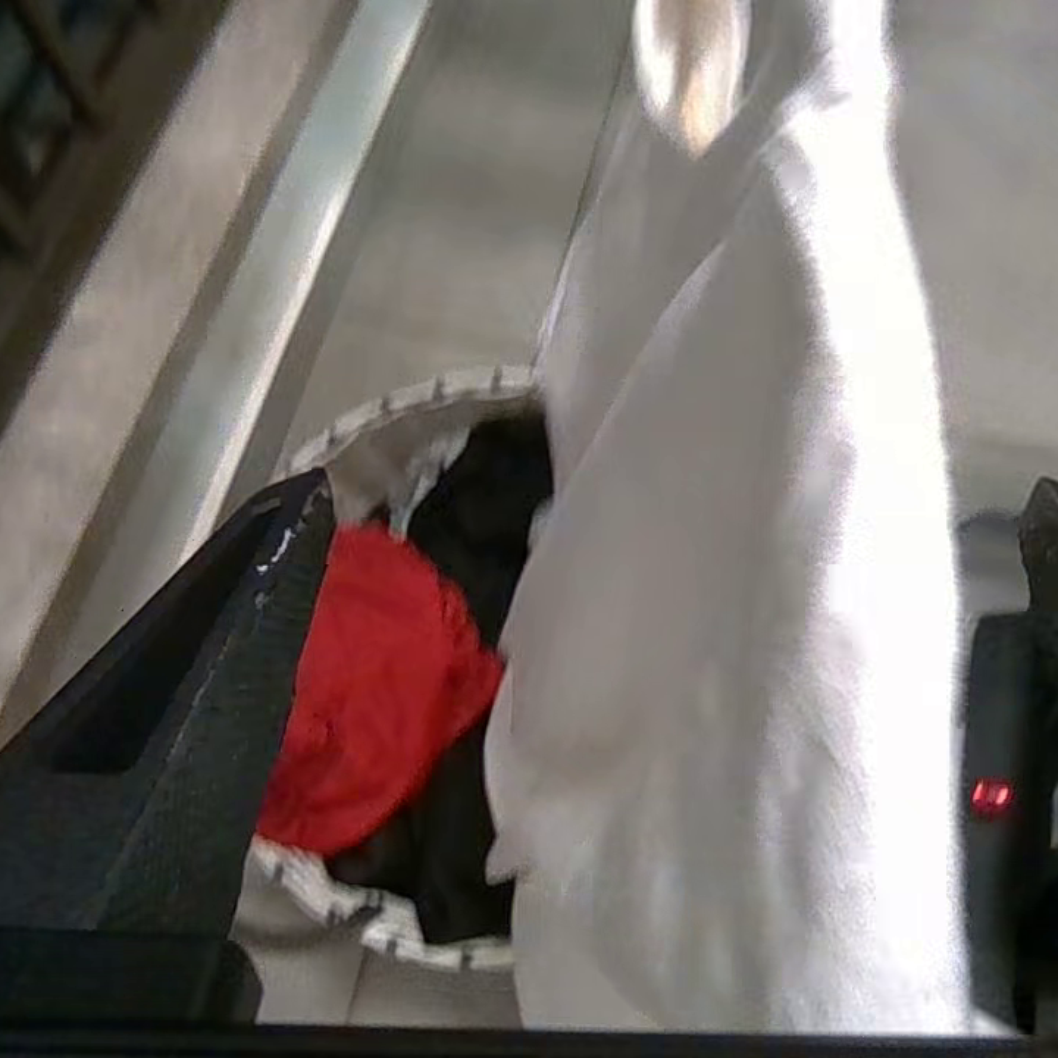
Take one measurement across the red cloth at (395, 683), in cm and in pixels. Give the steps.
Physical span ≈ 17.7 cm
Opposite edges: (352, 847), (428, 563)
Apparent span = √((428 − 352)² + (847 − 563)²) = 294 px
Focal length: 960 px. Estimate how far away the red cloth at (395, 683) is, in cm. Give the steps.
Distance = focal length × physical span / apparent span = 960 × 17.7 / 294 = 57.8 cm
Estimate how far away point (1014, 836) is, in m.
0.651
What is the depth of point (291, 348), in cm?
100.8
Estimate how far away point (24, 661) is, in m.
0.657
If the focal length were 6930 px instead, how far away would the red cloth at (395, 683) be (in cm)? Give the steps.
Distance = focal length × physical span / apparent span = 6930 × 17.7 / 294 = 417.2 cm
